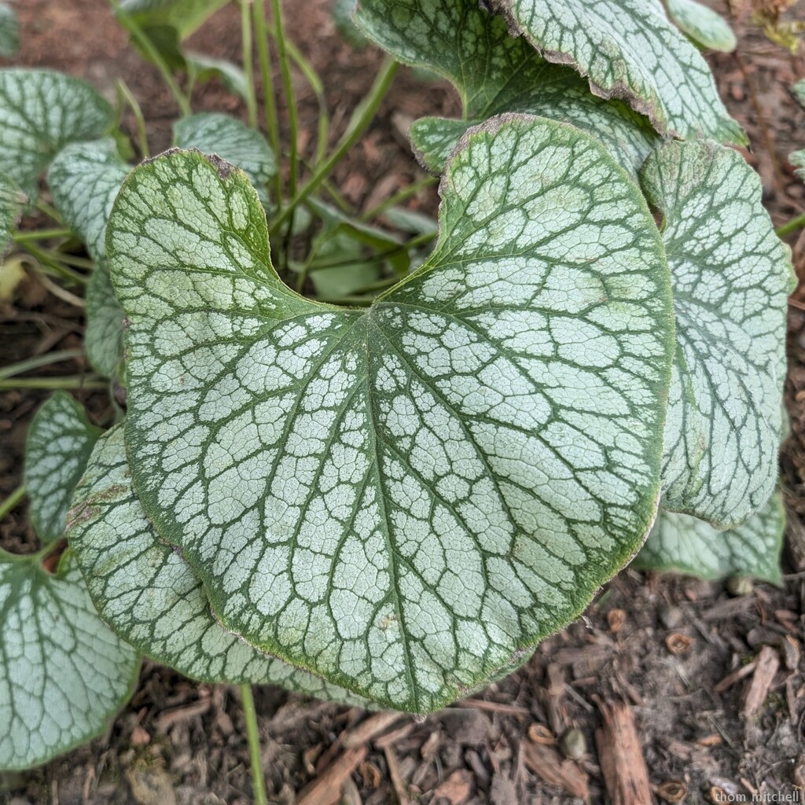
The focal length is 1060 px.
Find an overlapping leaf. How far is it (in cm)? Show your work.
Pixel: (402, 411)
Edge pixels: (132, 472), (671, 355)
Apparent size = sqrt((671 - 132)^2 + (472 - 355)^2) = 552 px
Real size ≈ 13.4 cm
Distance = focal length * real size / apparent size = 1060 * 13.4 / 552 = 25.7 cm
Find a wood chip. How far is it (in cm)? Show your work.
Pixel: (761, 681)
Edge pixels: (748, 717), (772, 648)
Apparent size = sqrt((772 - 748)^2 + (717 - 648)^2) = 73 px
Real size ≈ 2.3 cm
Distance = focal length * real size / apparent size = 1060 * 2.3 / 73 = 33.4 cm
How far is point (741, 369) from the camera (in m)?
0.29
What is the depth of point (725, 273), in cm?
29.3
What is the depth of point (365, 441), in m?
0.26
